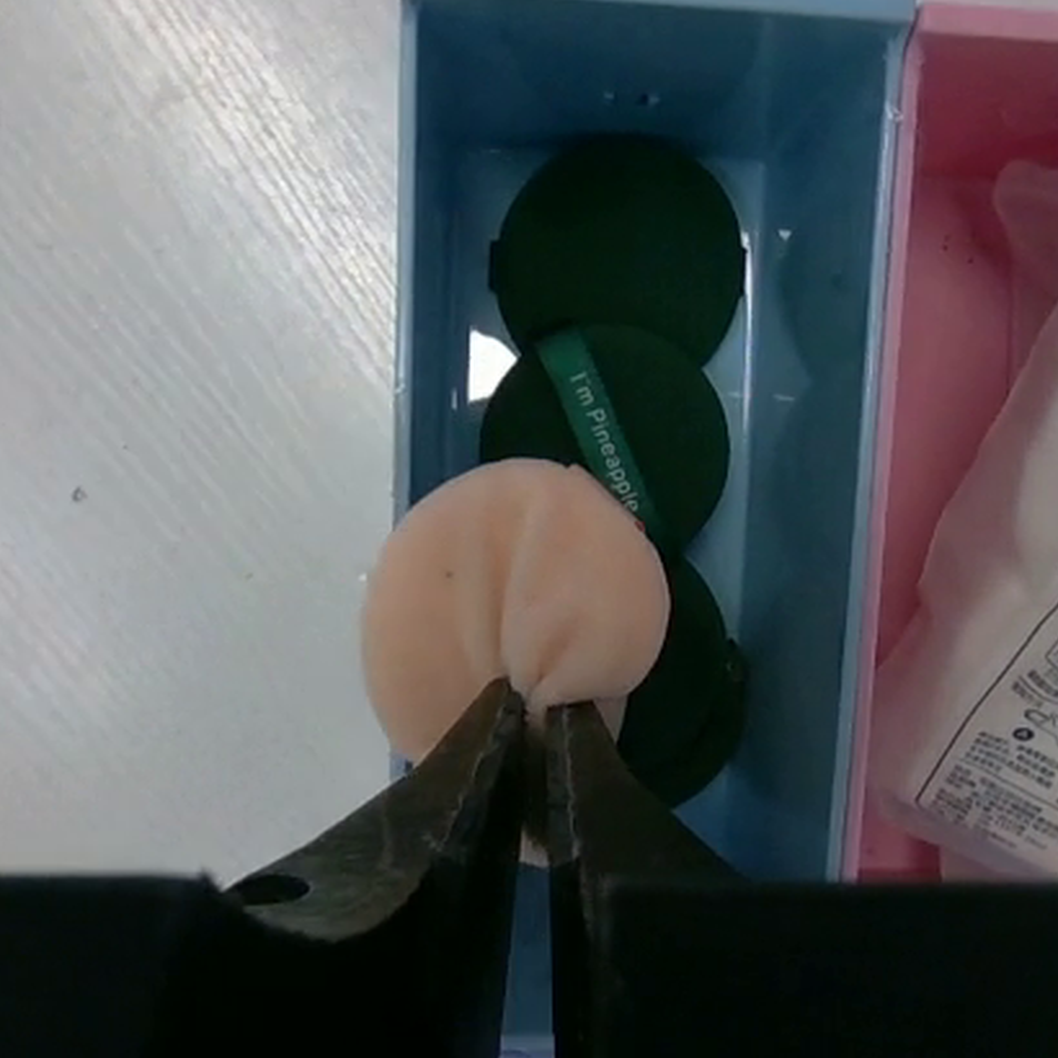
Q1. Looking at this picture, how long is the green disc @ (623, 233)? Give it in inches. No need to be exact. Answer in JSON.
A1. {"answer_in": 2}

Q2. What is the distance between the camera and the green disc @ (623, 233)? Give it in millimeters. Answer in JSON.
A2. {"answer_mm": 207}

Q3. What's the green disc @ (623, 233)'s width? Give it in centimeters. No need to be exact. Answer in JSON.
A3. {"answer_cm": 4}

